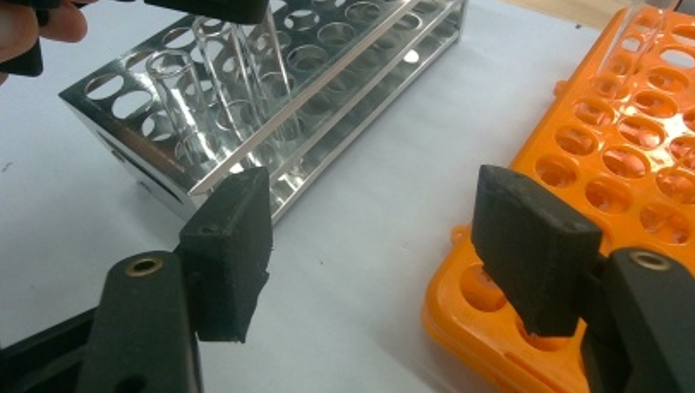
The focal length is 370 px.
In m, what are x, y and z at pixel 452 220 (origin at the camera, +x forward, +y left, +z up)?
(0.211, -0.059, -0.014)

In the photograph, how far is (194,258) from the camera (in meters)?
0.071

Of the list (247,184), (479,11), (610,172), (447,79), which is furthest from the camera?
(479,11)

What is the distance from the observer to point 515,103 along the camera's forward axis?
0.258 m

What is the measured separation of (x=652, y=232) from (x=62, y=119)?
369 mm

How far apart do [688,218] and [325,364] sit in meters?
0.166

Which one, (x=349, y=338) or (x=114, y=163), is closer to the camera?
(x=349, y=338)

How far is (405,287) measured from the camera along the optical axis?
0.192 metres

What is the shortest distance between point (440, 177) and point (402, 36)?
0.094 metres

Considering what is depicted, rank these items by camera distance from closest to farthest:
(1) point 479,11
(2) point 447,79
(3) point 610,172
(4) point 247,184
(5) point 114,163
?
(4) point 247,184 → (3) point 610,172 → (5) point 114,163 → (2) point 447,79 → (1) point 479,11

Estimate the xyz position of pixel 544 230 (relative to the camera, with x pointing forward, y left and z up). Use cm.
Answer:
(7.3, -3.9, -0.7)

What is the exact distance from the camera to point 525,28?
0.305m

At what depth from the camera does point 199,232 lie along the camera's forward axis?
71 millimetres

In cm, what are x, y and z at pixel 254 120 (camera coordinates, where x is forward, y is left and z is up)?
(16.3, 4.1, 3.3)

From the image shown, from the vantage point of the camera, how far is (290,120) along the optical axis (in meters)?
0.197

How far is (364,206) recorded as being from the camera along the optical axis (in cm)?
21.9

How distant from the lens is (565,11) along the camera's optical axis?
347 millimetres

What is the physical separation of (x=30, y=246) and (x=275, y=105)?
17.9cm

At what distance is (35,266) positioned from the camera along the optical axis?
210mm

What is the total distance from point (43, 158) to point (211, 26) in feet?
0.538

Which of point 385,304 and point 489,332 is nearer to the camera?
point 489,332

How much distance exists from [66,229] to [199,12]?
178mm

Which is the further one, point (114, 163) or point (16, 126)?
point (16, 126)
